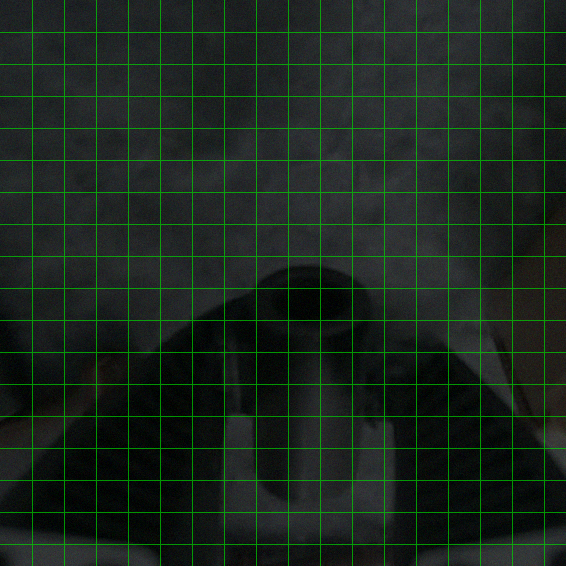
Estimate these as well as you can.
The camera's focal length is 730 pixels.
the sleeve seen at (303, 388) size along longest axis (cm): 3.7
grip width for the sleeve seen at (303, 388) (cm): 1.9
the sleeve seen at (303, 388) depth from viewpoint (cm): 10.8
